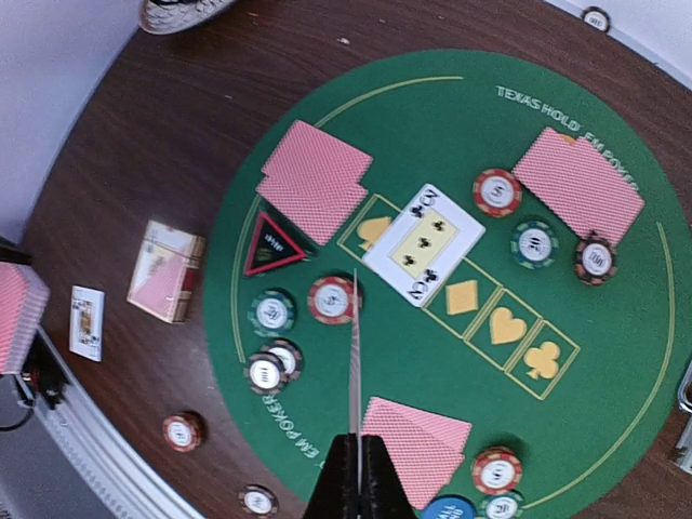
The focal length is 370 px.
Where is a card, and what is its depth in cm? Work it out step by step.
Pixel: (434, 233)
Opposite edges: (391, 285), (458, 206)
Span in the image = sqrt((458 - 391)**2 + (285 - 206)**2) = 104 px
True span ~ 8.8 cm
Distance = focal length * true span / span in the image = 370 * 8.8 / 104 = 31.3 cm
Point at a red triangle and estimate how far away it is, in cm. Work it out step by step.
Pixel: (255, 267)
Opposite edges: (259, 213), (276, 267)
Span in the image = sqrt((276 - 259)**2 + (267 - 213)**2) = 57 px
True span ~ 5.2 cm
Distance = focal length * true span / span in the image = 370 * 5.2 / 57 = 33.8 cm
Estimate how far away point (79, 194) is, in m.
0.407
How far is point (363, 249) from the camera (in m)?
0.313
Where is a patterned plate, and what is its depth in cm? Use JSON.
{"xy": [162, 16], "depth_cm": 40.1}
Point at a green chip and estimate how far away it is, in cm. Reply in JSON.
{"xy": [534, 245], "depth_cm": 27.5}
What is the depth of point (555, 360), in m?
0.268
